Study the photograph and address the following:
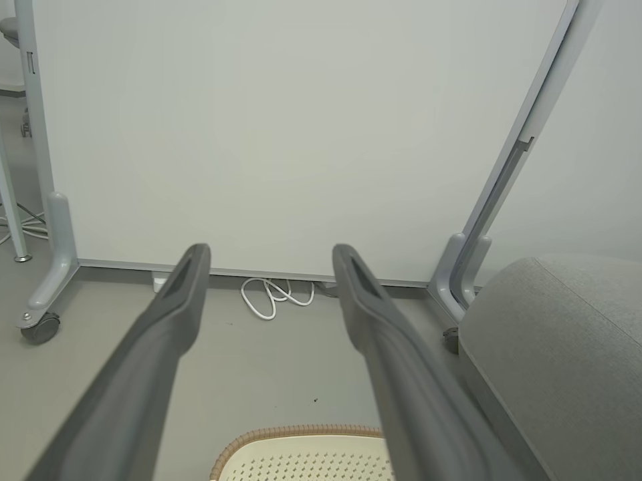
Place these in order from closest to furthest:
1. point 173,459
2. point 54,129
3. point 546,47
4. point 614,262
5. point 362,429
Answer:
point 362,429 → point 173,459 → point 54,129 → point 614,262 → point 546,47

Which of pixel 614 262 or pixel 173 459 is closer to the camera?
pixel 173 459

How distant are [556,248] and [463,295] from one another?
29.7 centimetres

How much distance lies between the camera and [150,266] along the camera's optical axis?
735mm

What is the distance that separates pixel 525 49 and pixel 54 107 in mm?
908

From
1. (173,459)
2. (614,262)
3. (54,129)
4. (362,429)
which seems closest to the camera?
(362,429)

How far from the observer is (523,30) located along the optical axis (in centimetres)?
64.1

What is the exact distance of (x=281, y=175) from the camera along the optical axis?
68.9cm

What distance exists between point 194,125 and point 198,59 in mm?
117

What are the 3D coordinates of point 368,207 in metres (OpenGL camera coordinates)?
(0.108, 0.078, -0.778)

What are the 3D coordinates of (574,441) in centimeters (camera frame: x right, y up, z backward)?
(33.2, -26.5, -45.7)

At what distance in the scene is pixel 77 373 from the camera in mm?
542

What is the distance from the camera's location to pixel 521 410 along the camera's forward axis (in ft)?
1.778

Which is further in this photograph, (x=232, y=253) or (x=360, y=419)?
(x=232, y=253)

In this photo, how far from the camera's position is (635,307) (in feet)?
1.576

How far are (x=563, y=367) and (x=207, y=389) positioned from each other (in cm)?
56.7

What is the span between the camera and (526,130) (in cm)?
76.3

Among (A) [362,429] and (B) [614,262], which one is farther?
(B) [614,262]

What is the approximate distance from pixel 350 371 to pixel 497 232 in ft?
1.755

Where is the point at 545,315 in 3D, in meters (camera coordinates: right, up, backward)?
(0.342, -0.115, -0.537)

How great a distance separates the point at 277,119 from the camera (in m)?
0.627

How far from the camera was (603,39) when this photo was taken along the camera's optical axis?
2.216ft

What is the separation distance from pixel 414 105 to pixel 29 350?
0.895 m
